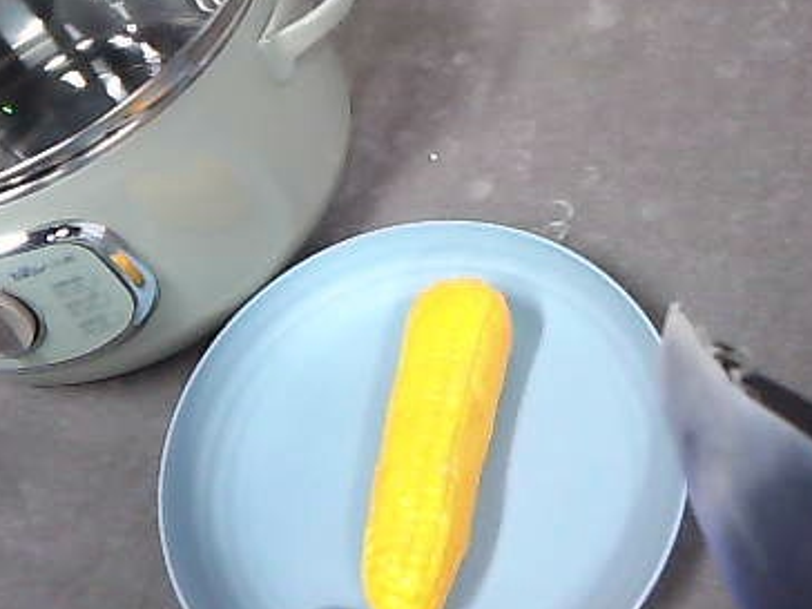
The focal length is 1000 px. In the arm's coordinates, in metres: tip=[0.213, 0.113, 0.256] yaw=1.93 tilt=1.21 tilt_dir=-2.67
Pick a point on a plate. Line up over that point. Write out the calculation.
Plate: pixel (271, 445)
Spot straight below the gripper: below the image
Error right in the image ≈ -0.092 m
Error up in the image ≈ 0.144 m
Image right, in the arm's axes = (cos(yaw), sin(yaw)) = (cos(1.93), sin(1.93)) = (-0.352, 0.936)
Image up, in the arm's axes = (-sin(yaw), cos(yaw)) = (-0.936, -0.352)
Move = error right · image right + error up · image up = -0.092 · (-0.352, 0.936) + 0.144 · (-0.936, -0.352) = (-0.102, -0.137) m
Goal = tip + move = (0.213, 0.113) + (-0.102, -0.137) = (0.111, -0.024) m
Length of the move = √((-0.102)² + (-0.137)²) = 0.171 m
Lined up before moving (within 0.02 m)? 0.171 ≥ 0.02, so no
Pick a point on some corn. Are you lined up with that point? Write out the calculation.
Corn: pixel (453, 355)
Spot straight below the gripper: below the image
Error right in the image ≈ -0.008 m
Error up in the image ≈ 0.145 m
Image right, in the arm's axes = (cos(yaw), sin(yaw)) = (cos(1.93), sin(1.93)) = (-0.352, 0.936)
Image up, in the arm's axes = (-sin(yaw), cos(yaw)) = (-0.936, -0.352)
Move = error right · image right + error up · image up = -0.008 · (-0.352, 0.936) + 0.145 · (-0.936, -0.352) = (-0.133, -0.059) m
Goal = tip + move = (0.213, 0.113) + (-0.133, -0.059) = (0.080, 0.054) m
Length of the move = √((-0.133)² + (-0.059)²) = 0.145 m
Lined up (within 0.02 m)? 0.145 ≥ 0.02, so no
